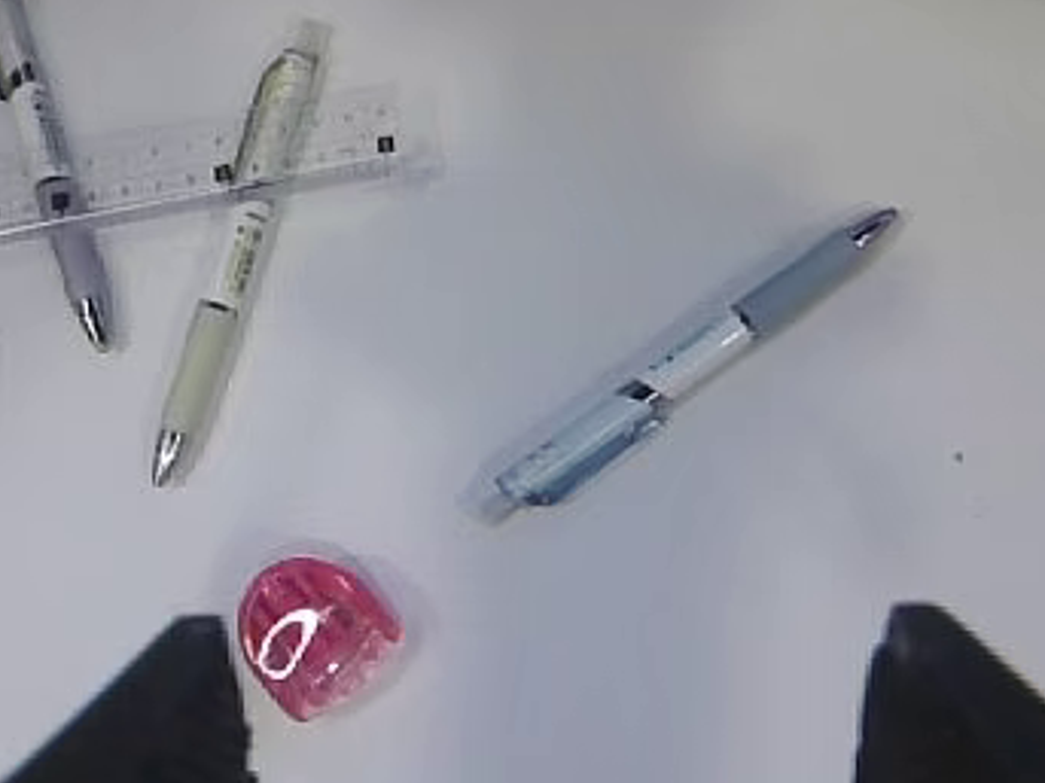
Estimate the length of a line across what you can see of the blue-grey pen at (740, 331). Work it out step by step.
True span ≈ 14.4 cm
Edge pixels: (495, 516), (898, 214)
Span in the image = √((898 - 495)² + (516 - 214)²) = 504 px
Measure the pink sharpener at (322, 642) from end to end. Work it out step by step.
True span ≈ 4.2 cm
Edge pixels: (257, 577), (365, 685)
Span in the image = √((365 - 257)² + (685 - 577)²) = 153 px
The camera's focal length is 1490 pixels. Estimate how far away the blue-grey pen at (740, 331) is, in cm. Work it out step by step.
Distance = focal length · true span / span in the image = 1490 · 14.4 / 504 = 42.6 cm
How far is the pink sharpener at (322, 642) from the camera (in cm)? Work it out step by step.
Distance = focal length · true span / span in the image = 1490 · 4.2 / 153 = 40.9 cm
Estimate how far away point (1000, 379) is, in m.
0.42
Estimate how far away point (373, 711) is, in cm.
41.8
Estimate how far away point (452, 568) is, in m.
0.42
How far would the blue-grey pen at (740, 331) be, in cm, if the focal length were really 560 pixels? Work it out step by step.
Distance = focal length · true span / span in the image = 560 · 14.4 / 504 = 16.0 cm
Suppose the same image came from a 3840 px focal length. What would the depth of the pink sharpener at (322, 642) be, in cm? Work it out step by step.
Distance = focal length · true span / span in the image = 3840 · 4.2 / 153 = 105.4 cm
